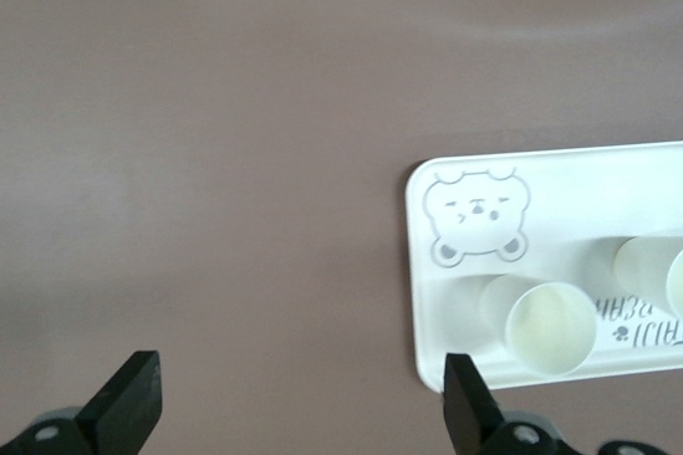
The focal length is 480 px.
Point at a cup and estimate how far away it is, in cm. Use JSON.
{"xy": [678, 272], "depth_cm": 41.1}
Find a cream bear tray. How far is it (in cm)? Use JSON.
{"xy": [543, 215], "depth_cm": 46.1}
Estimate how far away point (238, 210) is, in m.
0.443
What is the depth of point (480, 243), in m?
0.457
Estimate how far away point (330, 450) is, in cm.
45.5
